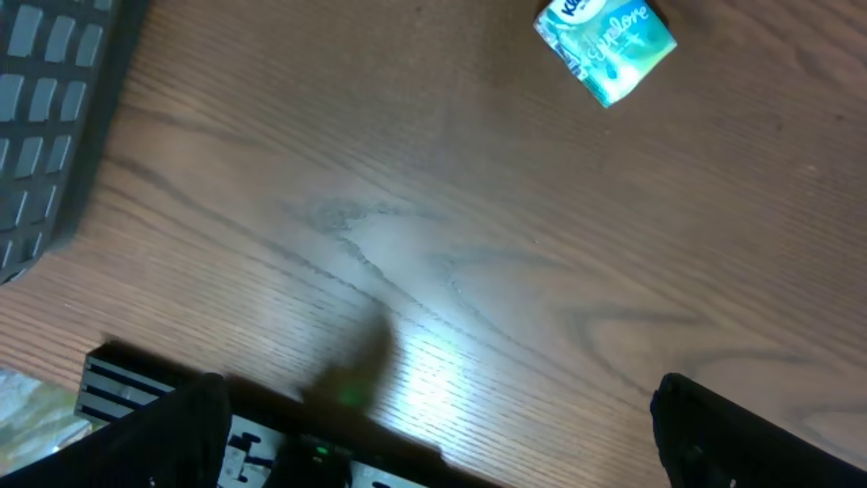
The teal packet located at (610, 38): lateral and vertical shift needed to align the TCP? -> In the plane at right angles to the fingers, the tool must move to align with the teal packet located at (610, 38) by 107 millimetres to the right and 68 millimetres up.
